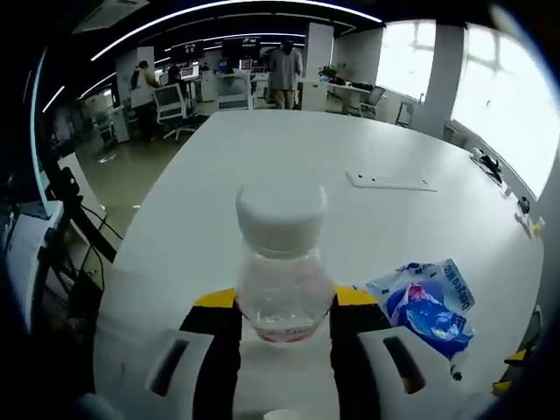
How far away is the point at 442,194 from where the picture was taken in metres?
0.386

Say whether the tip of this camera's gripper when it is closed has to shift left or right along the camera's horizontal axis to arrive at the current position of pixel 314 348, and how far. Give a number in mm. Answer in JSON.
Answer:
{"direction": "right", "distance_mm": 34}

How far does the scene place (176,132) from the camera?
7.952 feet

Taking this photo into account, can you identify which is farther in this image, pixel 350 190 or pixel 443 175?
pixel 443 175

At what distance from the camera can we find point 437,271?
8.20 inches

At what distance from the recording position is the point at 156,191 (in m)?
0.330

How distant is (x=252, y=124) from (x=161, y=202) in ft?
1.442

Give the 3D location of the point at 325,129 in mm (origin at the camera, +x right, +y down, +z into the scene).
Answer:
(143, -288, 617)

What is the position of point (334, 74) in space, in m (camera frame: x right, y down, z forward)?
(0.909, -2.474, 2.680)

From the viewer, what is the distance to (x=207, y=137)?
1.729ft

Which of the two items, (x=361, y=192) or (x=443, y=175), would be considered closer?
(x=361, y=192)

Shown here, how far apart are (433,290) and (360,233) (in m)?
0.157

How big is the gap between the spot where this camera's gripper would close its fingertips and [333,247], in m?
0.154

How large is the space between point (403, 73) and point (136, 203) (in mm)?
4775

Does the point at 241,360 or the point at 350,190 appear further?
the point at 350,190

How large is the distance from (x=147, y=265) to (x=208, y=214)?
0.446 ft

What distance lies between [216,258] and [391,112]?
4009mm

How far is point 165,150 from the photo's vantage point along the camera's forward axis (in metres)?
2.119

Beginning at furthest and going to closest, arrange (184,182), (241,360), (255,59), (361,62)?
1. (361,62)
2. (255,59)
3. (184,182)
4. (241,360)

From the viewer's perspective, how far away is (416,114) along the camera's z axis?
1.125m

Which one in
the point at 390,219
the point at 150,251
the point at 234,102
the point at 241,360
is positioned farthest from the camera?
the point at 234,102

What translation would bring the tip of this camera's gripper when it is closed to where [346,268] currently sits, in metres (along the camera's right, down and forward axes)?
(0.087, 0.032, 0.111)

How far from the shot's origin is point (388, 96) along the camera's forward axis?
2.939 metres

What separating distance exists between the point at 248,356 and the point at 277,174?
33.1cm

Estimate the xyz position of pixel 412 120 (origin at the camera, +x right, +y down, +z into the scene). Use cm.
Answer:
(107.5, -74.5, 115.8)

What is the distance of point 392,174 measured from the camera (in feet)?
1.394

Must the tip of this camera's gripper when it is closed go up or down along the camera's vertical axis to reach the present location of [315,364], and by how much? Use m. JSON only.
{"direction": "down", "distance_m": 0.117}
